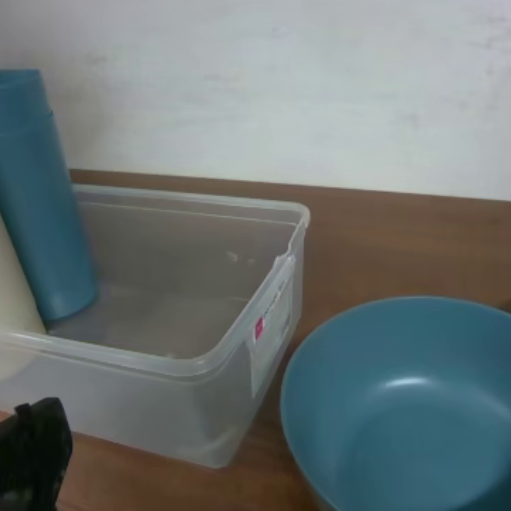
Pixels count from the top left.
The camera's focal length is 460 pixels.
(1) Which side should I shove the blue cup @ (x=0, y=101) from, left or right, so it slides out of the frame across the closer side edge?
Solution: right
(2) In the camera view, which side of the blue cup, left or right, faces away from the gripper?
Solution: left
